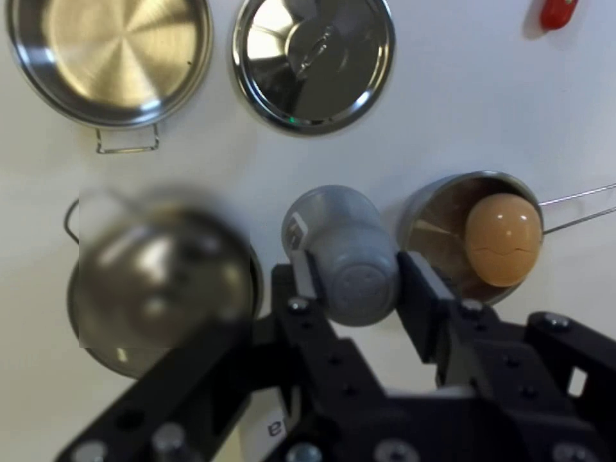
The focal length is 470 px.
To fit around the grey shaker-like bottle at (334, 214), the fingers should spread 37 mm.
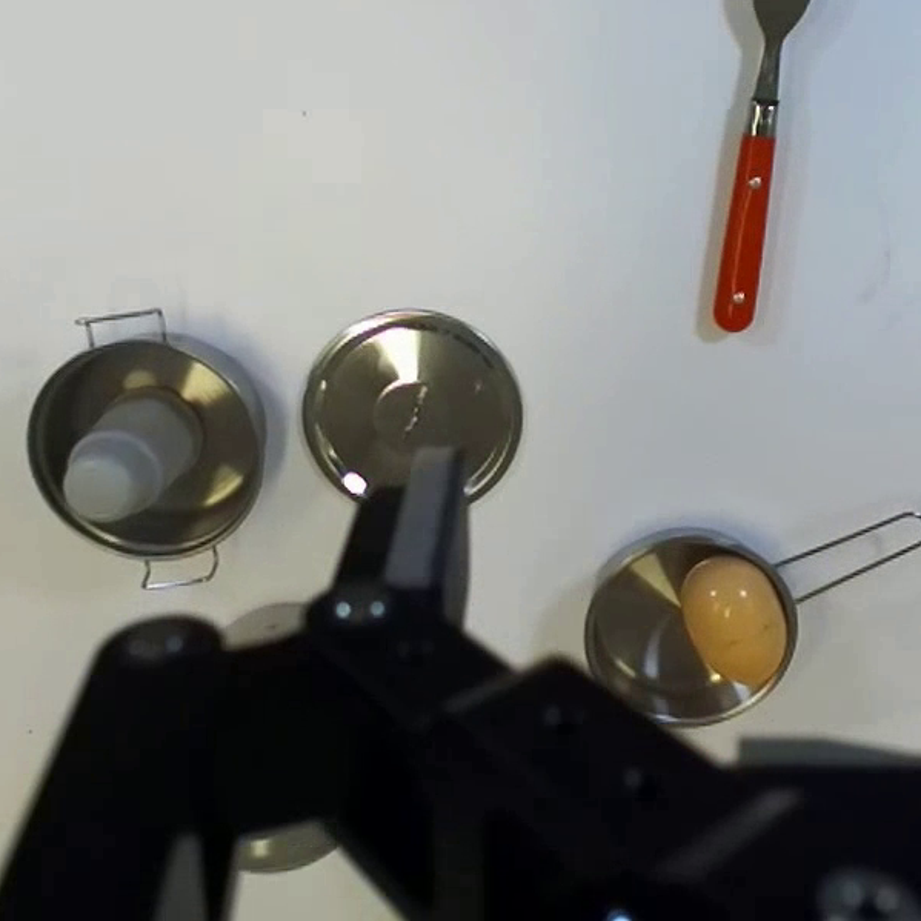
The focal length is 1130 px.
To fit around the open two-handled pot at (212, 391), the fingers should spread 100 mm.
